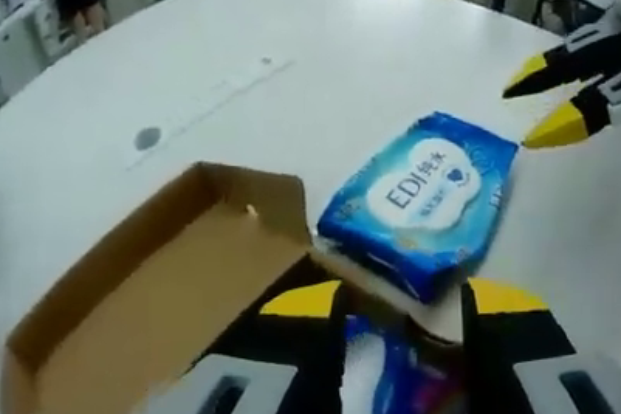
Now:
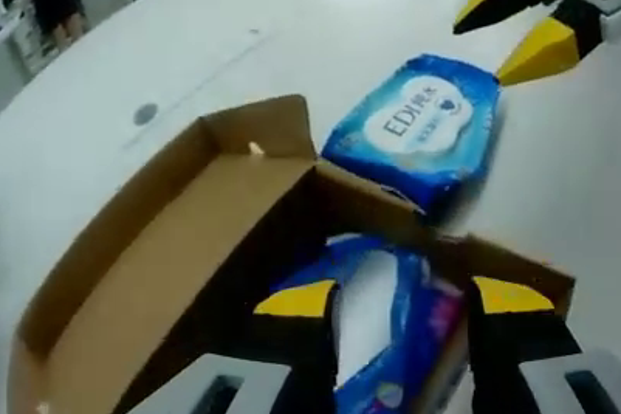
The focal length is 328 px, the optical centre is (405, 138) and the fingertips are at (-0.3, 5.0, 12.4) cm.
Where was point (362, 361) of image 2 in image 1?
out of view
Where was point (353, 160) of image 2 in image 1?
[353, 233]
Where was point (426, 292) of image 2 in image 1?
[411, 377]
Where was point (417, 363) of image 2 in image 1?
out of view
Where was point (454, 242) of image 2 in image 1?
[441, 346]
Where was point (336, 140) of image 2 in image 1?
[337, 206]
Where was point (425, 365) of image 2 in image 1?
out of view
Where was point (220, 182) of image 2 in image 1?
[216, 235]
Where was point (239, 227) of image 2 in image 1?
[229, 304]
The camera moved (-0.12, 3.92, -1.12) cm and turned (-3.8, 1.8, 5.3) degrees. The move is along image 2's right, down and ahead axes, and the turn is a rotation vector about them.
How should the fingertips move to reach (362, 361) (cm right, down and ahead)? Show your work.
In image 1: out of view, so can't triangulate
Depth by eye ≈ 13.3 cm
Right of the camera ≈ -2.1 cm
Down from the camera ≈ 10.9 cm
From the fingertips = (right, down, depth) - fingertips = (-2.1, 10.9, 13.3) - (-0.3, 5.0, 12.4) = (-1.8, 5.9, 0.9) cm
Between the fingers? no
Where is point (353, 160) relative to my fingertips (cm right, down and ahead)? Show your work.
In image 1: (353, 233)
Lens distortion: small
Without the rotation = (353, 233) rotated by (3.8, -1.8, -5.3) degrees = (351, 215)
Shift in y = 215 - 160 = 55 px
Pixels from centre = 215 - 138 = 77 px
Depth = (focal length · move down - pixels from centre · move ahead) / shift = (328 · 3.92 - 77 · (-1.12)) / 55 = (1285.76 - (-86.24)) / 55 = 1372 / 55 = 24.9 cm
Right of the camera = (x - centre x) · depth / focal length = (353 - 405) · 24.9 / 328 = -3.9 cm
Down from the camera = (y - centre y) · depth / focal length = (160 - 138) · 24.9 / 328 = 1.7 cm
From the fingertips = (right, down, depth) - fingertips = (-3.9, 1.7, 24.9) - (-0.3, 5.0, 12.4) = (-3.6, -3.3, 12.5) cm
Between the fingers? no
